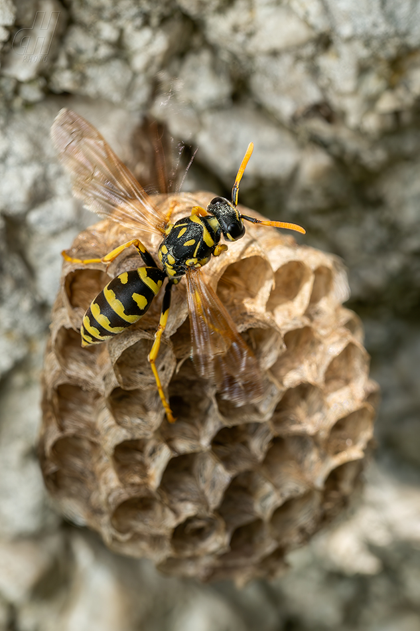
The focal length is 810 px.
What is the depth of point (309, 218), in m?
0.082
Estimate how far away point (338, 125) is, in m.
0.075
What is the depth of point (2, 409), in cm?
7.2
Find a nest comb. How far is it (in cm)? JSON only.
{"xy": [212, 440], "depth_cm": 6.4}
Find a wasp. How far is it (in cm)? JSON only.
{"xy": [170, 268], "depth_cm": 6.1}
